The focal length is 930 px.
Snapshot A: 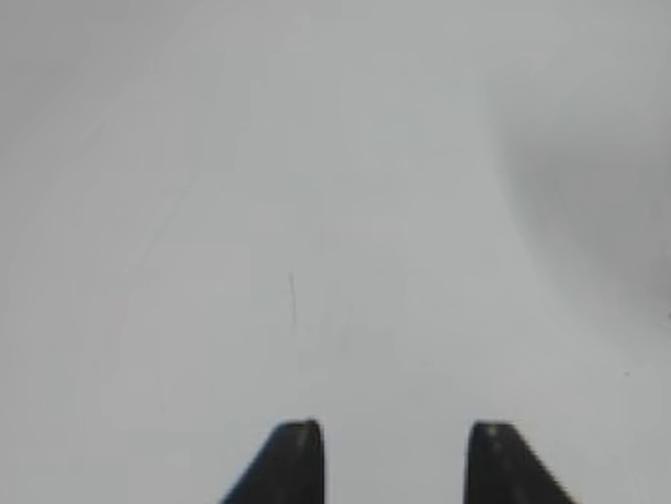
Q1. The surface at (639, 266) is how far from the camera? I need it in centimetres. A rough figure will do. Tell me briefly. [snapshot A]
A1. Estimated at 50 centimetres.

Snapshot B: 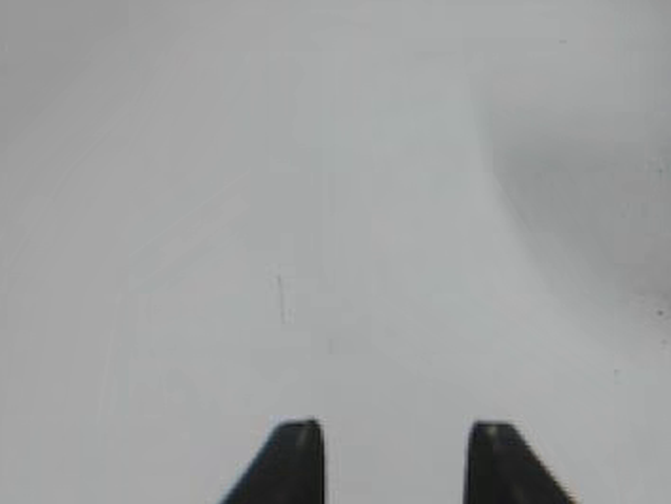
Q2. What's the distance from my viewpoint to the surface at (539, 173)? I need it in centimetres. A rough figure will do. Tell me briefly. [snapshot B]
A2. It's 55 centimetres away.

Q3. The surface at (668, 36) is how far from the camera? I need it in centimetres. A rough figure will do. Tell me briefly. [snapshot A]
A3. Looks like 66 centimetres.

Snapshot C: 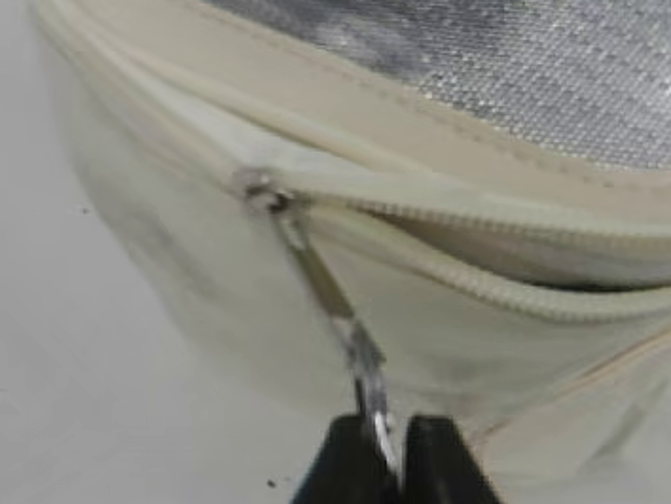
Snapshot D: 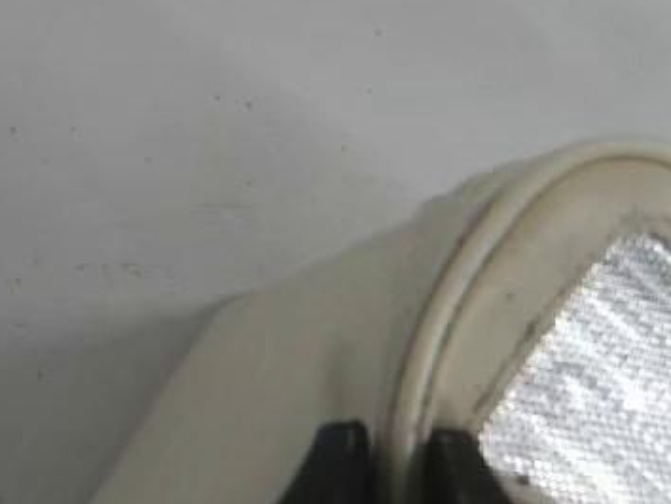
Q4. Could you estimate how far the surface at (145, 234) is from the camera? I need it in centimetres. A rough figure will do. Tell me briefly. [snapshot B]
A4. About 52 centimetres.

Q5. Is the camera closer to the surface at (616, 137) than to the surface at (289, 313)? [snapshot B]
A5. No.

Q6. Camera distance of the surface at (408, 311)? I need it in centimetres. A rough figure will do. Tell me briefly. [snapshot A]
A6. 47 centimetres or so.

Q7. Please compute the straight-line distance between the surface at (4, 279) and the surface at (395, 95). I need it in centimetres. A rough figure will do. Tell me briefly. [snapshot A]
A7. Roughly 27 centimetres in a straight line.

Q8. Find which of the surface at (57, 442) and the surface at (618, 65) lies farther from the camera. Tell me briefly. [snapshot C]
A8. I think the surface at (57, 442).

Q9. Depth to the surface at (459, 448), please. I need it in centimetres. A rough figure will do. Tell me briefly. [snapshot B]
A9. Its depth is about 42 centimetres.

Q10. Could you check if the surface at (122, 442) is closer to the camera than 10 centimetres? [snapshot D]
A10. No.

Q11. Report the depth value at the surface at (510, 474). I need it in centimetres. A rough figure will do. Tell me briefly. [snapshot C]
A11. Approximately 24 centimetres.

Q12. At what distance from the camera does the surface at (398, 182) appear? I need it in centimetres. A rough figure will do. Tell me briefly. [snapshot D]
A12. 28 centimetres.

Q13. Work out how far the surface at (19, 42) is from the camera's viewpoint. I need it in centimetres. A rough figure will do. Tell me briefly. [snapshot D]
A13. It's roughly 26 centimetres from the lens.

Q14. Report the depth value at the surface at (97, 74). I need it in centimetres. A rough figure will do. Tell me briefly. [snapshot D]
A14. 26 centimetres, roughly.

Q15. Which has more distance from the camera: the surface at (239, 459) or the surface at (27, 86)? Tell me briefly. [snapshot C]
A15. The surface at (27, 86) sits farther back.

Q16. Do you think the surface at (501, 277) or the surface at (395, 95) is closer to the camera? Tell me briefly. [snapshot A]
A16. The surface at (501, 277), by the look of it.

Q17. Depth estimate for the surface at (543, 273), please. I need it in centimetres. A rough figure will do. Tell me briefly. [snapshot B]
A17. Its depth is about 49 centimetres.

